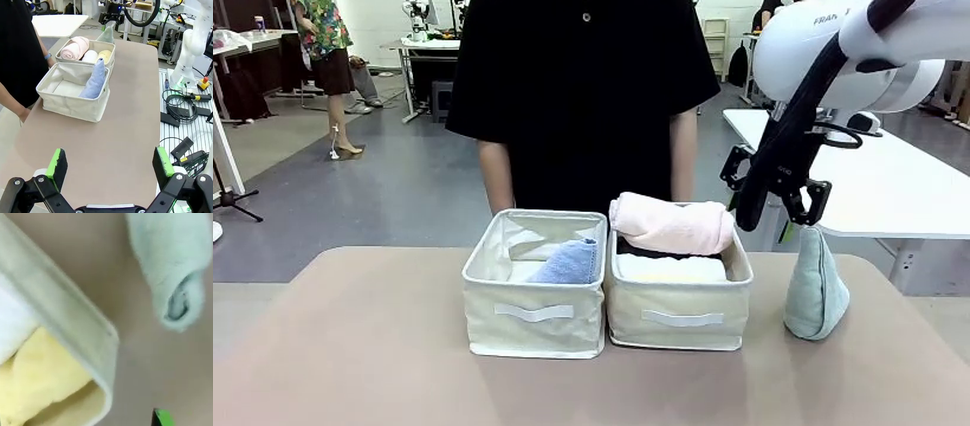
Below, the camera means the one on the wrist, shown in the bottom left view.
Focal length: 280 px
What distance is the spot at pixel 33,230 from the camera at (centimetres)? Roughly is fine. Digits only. 32
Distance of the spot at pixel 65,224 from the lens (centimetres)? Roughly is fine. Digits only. 31
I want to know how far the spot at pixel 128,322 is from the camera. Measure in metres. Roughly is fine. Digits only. 0.35
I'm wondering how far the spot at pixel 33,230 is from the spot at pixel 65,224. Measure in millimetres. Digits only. 40
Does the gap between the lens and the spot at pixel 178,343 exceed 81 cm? no
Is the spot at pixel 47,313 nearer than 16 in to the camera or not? yes
